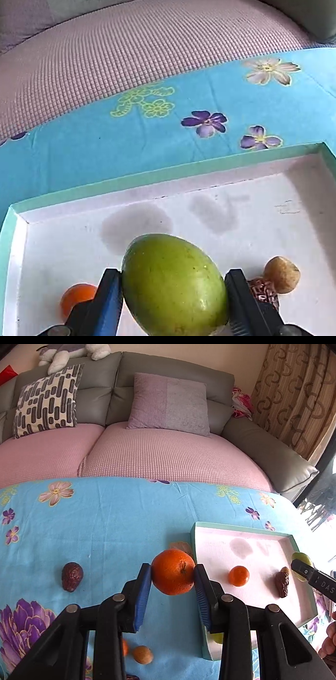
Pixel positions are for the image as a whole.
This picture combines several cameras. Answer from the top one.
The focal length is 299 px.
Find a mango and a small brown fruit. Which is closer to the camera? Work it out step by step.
Mango: pixel (175, 297), depth ≈ 9.9 cm
Small brown fruit: pixel (281, 274), depth ≈ 18.3 cm
Compare the depths: 9.9 < 18.3
Closer: mango
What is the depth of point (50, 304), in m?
0.22
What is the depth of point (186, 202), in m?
0.25
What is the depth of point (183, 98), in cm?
34.0
